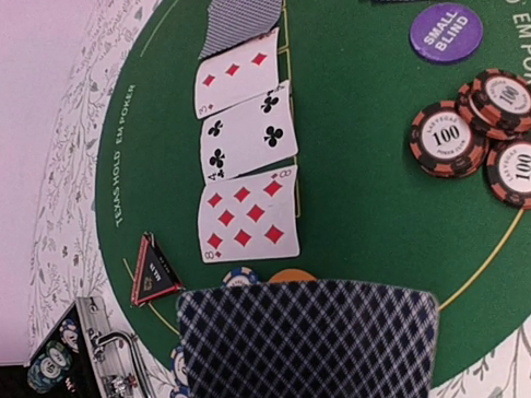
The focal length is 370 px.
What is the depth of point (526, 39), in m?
0.169
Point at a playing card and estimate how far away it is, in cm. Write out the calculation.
Location: (245, 213)
Opposite edges: (245, 178), (252, 259)
Size in pixels = sqrt((252 - 245)**2 + (259 - 178)**2) = 81 px
Actual size ~ 5.8 cm
Distance from the camera = focal length * actual size / size in pixels = 370 * 5.8 / 81 = 26.5 cm
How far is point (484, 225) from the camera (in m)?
0.178
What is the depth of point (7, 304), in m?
0.452
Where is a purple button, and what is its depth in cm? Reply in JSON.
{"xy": [447, 33], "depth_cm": 19.1}
